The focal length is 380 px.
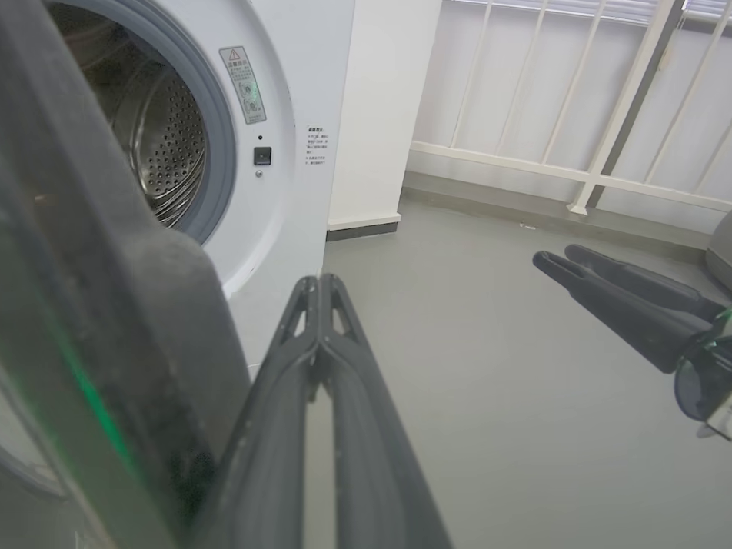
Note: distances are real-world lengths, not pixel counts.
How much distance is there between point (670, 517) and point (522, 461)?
0.251m

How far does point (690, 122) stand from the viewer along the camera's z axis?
1.467 m

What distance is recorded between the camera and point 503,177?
1.903m

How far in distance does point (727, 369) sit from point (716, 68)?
1.780 m

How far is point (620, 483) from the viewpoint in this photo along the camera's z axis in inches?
28.30

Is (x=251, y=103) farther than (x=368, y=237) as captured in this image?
No

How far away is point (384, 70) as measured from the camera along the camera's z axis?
1.124 m

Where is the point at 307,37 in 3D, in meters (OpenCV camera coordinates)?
(-0.063, -0.257, 0.393)

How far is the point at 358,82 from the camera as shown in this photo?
3.575 ft

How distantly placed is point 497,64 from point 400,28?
736mm

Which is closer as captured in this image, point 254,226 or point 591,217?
point 254,226

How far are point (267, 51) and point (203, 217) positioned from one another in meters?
0.205

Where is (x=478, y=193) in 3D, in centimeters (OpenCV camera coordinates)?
(53.8, -39.4, 187.5)

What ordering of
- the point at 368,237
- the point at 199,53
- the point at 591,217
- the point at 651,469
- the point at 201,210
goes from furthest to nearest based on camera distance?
1. the point at 591,217
2. the point at 368,237
3. the point at 651,469
4. the point at 201,210
5. the point at 199,53

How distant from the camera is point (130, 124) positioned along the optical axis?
659mm

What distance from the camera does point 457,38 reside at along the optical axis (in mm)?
1638

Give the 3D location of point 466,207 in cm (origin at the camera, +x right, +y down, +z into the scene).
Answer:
(46.4, -31.7, 181.6)

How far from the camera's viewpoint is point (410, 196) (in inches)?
72.33

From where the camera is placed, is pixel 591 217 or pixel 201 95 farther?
pixel 591 217

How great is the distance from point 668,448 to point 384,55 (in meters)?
1.177

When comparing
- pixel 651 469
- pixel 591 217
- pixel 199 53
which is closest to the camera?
pixel 199 53

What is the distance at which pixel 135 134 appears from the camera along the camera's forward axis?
26.43 inches

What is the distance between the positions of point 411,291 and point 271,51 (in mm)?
840
